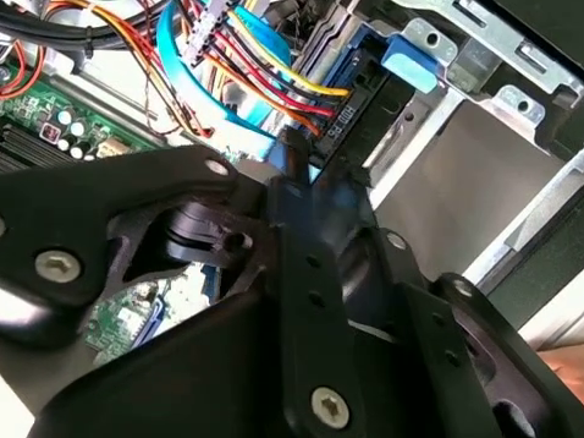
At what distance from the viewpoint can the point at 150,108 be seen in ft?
1.002

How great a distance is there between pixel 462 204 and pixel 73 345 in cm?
19.8

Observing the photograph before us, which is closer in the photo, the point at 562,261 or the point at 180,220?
the point at 180,220

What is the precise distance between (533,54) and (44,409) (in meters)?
0.140

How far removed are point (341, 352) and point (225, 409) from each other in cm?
2.0

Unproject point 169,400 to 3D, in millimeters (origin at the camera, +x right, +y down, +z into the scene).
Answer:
(-16, 24, 63)

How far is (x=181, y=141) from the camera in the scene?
1.030ft

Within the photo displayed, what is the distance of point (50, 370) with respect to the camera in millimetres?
66

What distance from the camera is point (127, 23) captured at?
8.98 inches

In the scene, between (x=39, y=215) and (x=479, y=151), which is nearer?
(x=39, y=215)

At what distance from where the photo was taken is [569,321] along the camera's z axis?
1.282 feet

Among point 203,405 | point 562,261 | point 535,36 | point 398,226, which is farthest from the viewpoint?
point 398,226

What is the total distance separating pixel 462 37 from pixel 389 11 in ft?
0.083

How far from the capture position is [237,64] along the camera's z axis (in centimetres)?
14.2

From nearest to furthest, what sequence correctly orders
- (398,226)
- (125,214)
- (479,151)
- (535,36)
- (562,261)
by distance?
(125,214), (535,36), (562,261), (479,151), (398,226)

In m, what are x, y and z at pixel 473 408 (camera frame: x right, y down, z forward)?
(0.029, 0.030, 0.077)

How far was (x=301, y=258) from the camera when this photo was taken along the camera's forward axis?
0.093 meters

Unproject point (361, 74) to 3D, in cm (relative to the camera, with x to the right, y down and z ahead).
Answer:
(2.2, -4.6, 15.2)

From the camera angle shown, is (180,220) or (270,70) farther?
(270,70)

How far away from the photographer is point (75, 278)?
0.067 meters

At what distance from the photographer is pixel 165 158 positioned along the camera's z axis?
10.4cm

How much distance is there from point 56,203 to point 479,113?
0.233 metres

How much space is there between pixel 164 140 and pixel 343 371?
0.882ft
